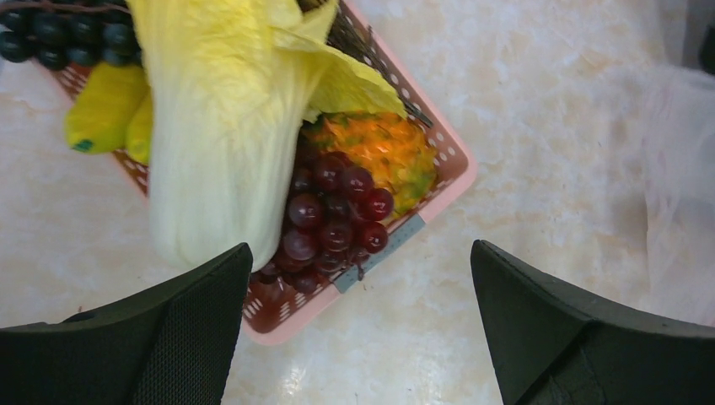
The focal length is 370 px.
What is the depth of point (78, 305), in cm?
29.9
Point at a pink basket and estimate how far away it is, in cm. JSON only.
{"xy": [279, 310], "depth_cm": 25.8}
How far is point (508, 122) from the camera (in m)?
0.383
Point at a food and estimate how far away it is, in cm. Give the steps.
Pixel: (380, 139)
Endpoints: (341, 113), (427, 192)
Apparent size = sqrt((427 - 341)**2 + (192 - 113)**2) = 117 px
Real size ~ 8.4 cm
Depth = focal length * real size / apparent size = 370 * 8.4 / 117 = 26.6 cm
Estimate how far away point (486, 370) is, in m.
0.344
